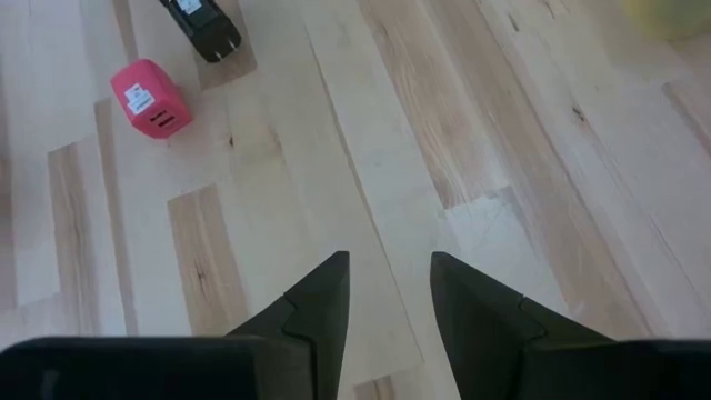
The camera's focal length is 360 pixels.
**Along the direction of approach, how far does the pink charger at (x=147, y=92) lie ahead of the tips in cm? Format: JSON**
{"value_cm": 15.4}

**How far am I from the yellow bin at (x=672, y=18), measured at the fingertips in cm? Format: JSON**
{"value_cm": 26.0}

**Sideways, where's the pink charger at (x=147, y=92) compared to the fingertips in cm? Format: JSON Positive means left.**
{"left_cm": 15.2}

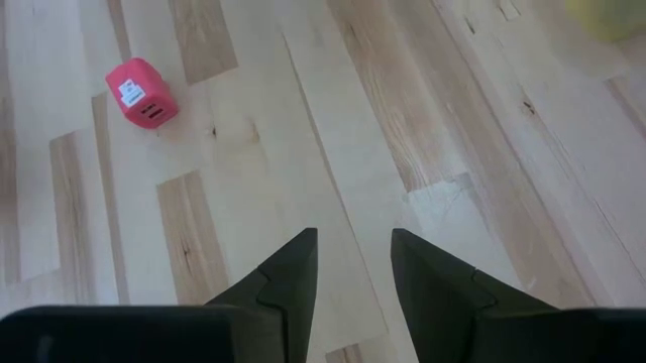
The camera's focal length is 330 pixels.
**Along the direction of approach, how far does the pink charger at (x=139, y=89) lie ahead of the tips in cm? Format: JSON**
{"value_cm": 15.4}

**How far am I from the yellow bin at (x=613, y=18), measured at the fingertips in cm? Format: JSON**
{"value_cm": 26.4}

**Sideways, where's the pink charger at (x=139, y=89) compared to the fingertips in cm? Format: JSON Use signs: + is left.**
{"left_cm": 14.8}

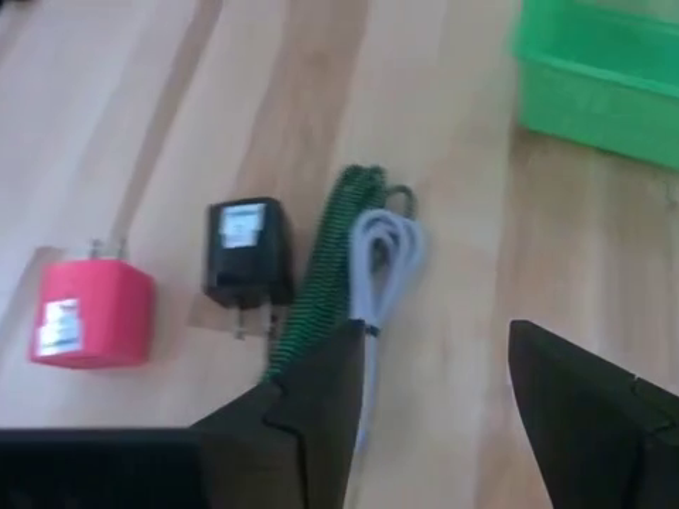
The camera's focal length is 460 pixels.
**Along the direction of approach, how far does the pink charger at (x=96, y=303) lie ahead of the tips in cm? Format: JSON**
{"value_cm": 6.4}

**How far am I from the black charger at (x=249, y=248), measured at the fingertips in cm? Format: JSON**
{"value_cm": 10.5}

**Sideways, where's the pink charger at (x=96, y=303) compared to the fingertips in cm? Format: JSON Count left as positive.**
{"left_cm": 12.7}

